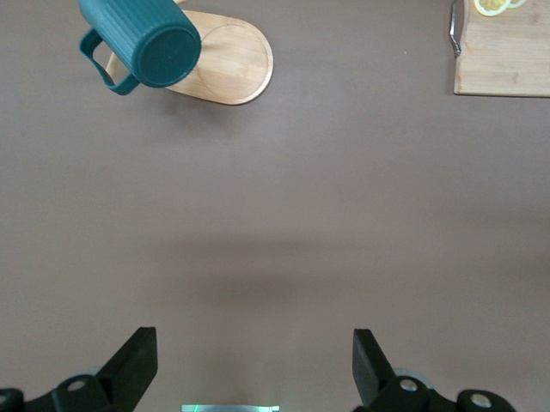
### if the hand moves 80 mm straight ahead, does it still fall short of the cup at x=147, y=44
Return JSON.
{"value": true}

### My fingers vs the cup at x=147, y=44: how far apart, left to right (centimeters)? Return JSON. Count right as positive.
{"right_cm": -10.8}

